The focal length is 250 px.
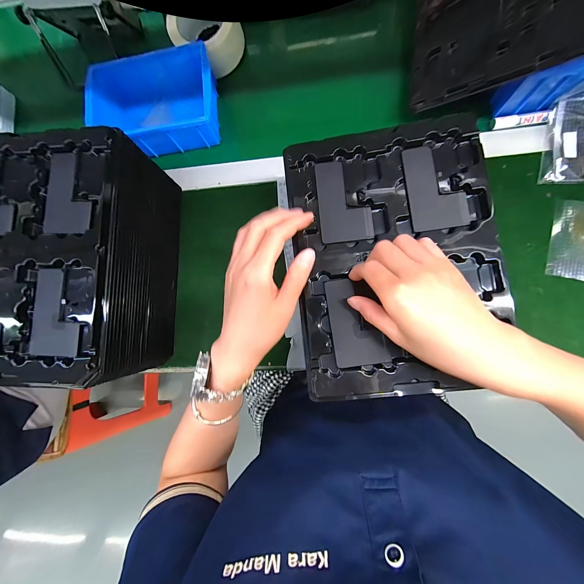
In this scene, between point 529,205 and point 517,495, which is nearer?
point 517,495

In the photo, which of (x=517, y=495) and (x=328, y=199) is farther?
(x=328, y=199)

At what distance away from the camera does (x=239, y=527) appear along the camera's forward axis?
205mm

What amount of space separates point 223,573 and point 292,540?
0.166ft

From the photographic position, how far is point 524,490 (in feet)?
0.700

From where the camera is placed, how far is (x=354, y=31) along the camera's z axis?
412mm

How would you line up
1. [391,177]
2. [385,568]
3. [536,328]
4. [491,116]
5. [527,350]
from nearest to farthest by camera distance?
[385,568] → [527,350] → [391,177] → [536,328] → [491,116]

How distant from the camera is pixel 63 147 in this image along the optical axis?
29.6 centimetres

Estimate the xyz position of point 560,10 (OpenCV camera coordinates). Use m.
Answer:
(0.288, -0.302, 0.273)

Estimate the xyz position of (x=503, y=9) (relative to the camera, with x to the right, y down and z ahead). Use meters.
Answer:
(0.253, -0.339, 0.305)

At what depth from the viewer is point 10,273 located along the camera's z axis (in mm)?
292

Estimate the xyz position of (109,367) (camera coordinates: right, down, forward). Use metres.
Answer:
(-0.204, 0.084, 0.283)

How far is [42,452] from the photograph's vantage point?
2.124ft

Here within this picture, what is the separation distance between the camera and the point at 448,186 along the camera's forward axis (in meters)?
0.282

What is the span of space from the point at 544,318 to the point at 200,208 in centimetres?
53.5

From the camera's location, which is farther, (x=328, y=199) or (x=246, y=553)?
(x=328, y=199)

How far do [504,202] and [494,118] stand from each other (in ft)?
0.405

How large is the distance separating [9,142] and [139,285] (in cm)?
21.4

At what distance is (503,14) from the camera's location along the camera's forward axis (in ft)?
1.000

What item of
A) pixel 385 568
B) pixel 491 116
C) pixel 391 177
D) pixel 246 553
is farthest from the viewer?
pixel 491 116

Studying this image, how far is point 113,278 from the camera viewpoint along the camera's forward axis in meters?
0.294

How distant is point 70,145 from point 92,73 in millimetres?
206

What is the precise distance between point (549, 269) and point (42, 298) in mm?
635
